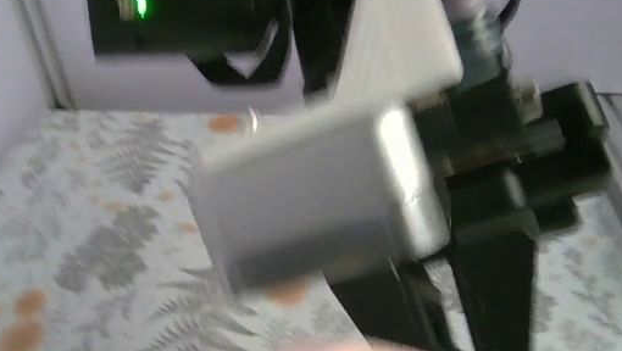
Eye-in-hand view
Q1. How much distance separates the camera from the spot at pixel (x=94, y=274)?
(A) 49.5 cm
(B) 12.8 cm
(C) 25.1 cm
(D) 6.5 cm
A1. (A) 49.5 cm

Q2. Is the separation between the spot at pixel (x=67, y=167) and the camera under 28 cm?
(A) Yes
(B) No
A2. (B) No

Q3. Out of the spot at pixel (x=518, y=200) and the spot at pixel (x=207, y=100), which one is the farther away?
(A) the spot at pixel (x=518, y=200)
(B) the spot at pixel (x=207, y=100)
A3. (B) the spot at pixel (x=207, y=100)

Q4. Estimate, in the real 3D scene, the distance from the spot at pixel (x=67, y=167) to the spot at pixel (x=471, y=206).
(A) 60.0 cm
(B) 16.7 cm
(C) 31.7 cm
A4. (A) 60.0 cm

